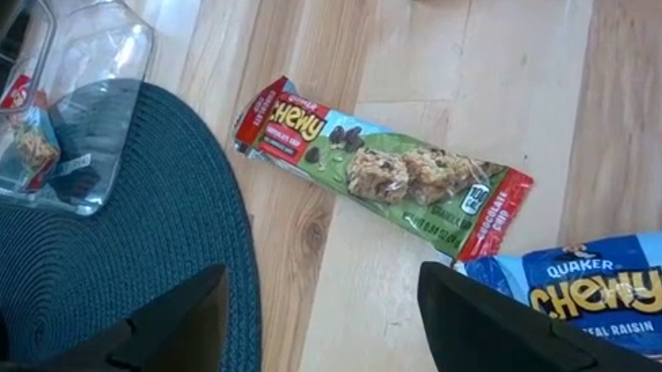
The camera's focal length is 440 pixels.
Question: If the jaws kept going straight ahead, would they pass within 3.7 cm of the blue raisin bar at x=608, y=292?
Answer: no

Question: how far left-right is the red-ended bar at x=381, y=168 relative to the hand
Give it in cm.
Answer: 2.7 cm right

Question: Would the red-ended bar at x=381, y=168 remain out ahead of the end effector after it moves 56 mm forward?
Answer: yes

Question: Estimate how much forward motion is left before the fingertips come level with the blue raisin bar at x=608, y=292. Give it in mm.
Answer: about 10 mm

